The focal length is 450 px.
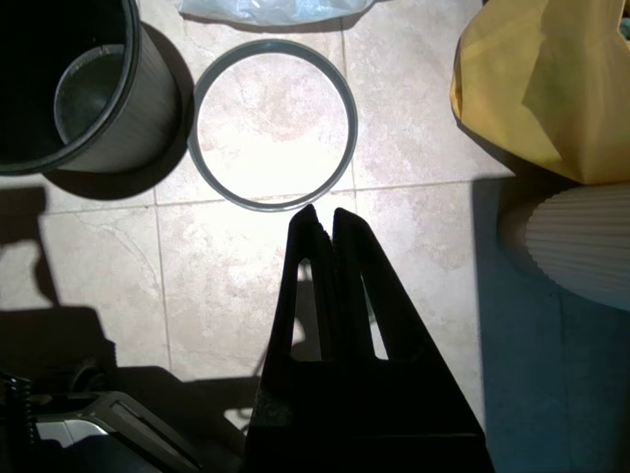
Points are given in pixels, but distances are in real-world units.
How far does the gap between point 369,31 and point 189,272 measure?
455 mm

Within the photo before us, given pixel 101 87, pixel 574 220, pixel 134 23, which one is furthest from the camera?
pixel 101 87

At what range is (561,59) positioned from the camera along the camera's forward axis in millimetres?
507

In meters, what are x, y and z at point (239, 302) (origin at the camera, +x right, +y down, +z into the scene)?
(-0.119, 0.102, 0.681)

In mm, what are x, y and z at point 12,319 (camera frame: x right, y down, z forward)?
(-474, 130, 667)

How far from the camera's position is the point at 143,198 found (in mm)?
669

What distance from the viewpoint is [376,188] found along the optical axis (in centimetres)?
68.3

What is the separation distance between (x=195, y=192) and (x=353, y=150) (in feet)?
0.81

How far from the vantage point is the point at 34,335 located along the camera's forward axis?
0.67 metres

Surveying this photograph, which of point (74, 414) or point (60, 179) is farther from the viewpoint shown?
point (60, 179)

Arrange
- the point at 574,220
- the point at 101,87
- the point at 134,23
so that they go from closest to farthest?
the point at 134,23 → the point at 574,220 → the point at 101,87

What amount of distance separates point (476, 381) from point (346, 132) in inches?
17.07

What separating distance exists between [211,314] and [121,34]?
433 mm

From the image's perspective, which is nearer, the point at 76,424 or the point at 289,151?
the point at 76,424

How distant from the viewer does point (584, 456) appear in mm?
710

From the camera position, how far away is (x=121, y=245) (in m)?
0.67

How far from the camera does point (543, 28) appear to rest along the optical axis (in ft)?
1.65

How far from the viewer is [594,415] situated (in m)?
0.71

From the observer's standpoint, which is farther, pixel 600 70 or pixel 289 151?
pixel 289 151

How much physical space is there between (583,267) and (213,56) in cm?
56.9

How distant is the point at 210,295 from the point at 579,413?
0.61m

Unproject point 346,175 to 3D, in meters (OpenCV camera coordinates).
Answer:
(0.045, -0.093, 0.679)

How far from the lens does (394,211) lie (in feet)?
2.25
